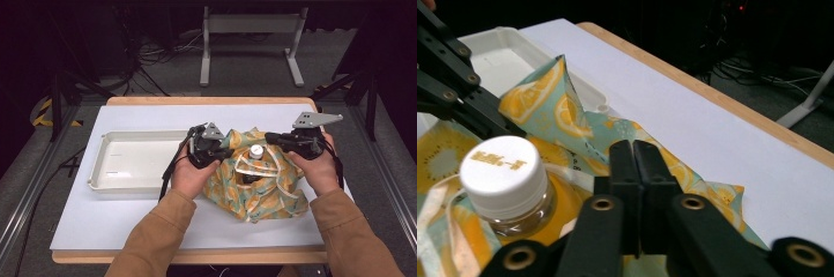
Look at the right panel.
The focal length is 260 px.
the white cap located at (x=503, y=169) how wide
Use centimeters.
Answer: 2.8
